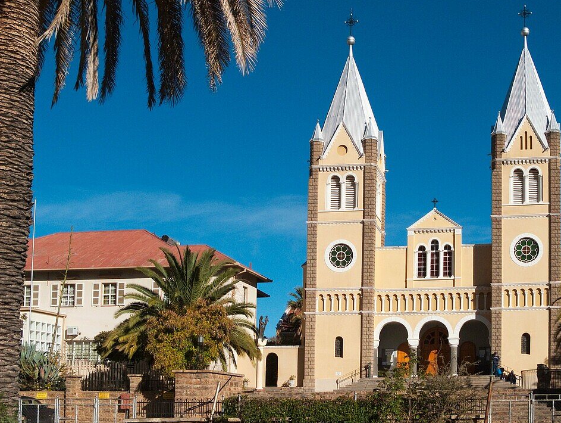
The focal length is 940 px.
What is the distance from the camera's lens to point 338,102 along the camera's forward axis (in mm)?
58573

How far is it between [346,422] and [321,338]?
3235cm

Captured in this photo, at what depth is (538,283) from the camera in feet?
168

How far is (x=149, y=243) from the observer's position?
5555 centimetres

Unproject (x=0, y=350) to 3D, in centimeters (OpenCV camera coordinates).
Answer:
(-414, 205, 1399)

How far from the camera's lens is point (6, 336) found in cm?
1407

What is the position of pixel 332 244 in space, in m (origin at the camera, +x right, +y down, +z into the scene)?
(3.04, 1.94, 55.25)

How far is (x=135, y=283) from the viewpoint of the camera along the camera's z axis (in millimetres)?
52275

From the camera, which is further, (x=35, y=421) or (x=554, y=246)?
(x=554, y=246)

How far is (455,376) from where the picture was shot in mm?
22871

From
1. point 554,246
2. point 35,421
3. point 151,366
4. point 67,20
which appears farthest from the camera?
point 554,246

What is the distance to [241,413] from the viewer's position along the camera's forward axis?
22490 mm

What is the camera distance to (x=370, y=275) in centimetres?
5406

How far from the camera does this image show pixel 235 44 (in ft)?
55.4

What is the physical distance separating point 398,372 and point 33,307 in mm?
34187

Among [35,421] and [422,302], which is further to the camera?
[422,302]

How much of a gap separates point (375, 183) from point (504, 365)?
12761mm

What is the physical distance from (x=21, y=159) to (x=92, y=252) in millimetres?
41183

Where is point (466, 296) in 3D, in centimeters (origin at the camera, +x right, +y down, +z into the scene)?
(1060, 487, 5362)

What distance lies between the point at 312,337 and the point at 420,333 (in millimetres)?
6636

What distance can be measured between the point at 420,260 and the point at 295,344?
421 inches

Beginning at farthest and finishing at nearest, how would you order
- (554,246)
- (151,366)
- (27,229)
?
(554,246)
(151,366)
(27,229)

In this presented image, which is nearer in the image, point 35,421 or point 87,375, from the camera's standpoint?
point 35,421
